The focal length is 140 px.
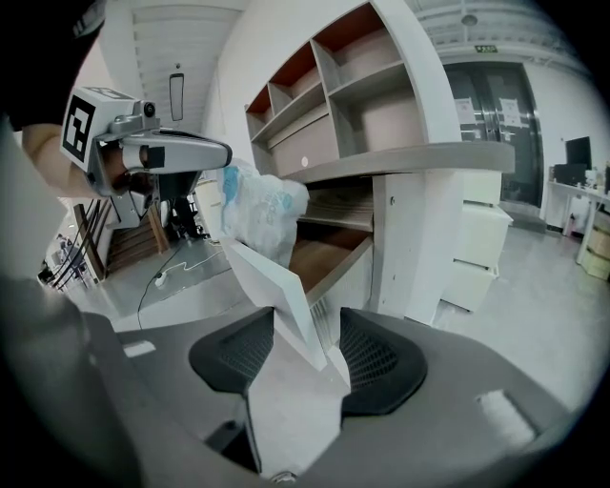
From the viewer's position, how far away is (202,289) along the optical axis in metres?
0.74

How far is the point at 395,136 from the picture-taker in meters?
0.35

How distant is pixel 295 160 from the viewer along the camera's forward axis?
72.2 cm

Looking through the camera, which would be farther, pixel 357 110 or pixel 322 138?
pixel 322 138

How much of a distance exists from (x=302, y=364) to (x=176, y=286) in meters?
0.95

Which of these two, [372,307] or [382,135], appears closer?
[372,307]

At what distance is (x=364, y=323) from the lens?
0.258ft

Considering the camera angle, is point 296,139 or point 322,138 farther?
point 296,139

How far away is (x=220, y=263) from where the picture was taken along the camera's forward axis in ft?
3.35

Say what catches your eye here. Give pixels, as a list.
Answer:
- open drawer [329,250]
- white cabinet [481,257]

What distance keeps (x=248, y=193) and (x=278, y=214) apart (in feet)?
0.13

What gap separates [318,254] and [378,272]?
0.11 m

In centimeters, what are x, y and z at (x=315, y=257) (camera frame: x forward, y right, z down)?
(23.8, 1.7, 3.1)

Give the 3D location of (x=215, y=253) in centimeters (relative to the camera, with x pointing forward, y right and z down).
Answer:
(125.6, -86.5, 13.4)

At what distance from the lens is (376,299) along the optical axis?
16.2cm

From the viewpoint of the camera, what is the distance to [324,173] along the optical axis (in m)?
0.10

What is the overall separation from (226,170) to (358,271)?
0.537 feet

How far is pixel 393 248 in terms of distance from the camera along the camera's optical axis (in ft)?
0.49
